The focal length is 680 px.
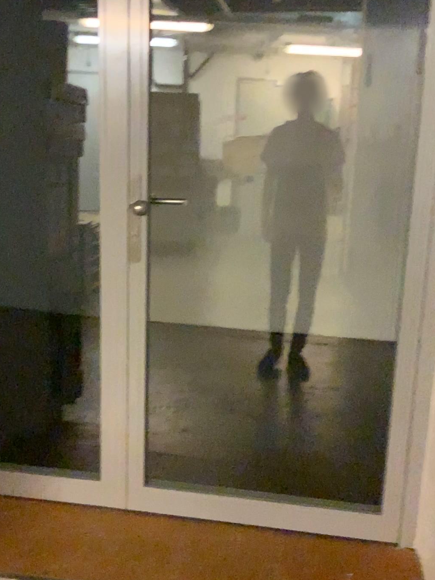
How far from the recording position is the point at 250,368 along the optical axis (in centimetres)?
428

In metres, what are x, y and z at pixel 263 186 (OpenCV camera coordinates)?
(0.28, -0.64, 4.19)

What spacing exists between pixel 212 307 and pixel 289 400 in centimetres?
120

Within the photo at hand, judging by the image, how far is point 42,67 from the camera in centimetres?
422

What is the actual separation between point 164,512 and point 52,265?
2.48 m

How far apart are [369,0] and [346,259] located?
1.50m

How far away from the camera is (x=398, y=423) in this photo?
212 centimetres

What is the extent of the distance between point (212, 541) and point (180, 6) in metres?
3.09

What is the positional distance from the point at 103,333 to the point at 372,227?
2392 millimetres

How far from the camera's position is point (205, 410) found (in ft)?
10.7

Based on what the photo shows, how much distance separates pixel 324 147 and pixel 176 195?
0.95m

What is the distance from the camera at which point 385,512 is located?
2.18 metres

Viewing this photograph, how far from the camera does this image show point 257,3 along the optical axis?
3.95 m

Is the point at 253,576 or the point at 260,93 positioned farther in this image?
the point at 260,93

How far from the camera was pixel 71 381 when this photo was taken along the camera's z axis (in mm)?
3426

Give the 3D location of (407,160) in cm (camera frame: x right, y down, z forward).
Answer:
(112, -77, 405)

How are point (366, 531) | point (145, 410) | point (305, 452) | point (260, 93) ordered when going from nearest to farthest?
point (366, 531) < point (305, 452) < point (145, 410) < point (260, 93)

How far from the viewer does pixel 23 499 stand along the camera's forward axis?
235 centimetres

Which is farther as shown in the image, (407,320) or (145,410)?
(145,410)

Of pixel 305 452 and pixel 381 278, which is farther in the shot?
pixel 381 278

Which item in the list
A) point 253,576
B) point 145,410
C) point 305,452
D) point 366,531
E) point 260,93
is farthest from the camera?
point 260,93

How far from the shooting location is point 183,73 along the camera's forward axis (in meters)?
4.11

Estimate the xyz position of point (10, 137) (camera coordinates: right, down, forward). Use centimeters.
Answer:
(-134, -99, 436)
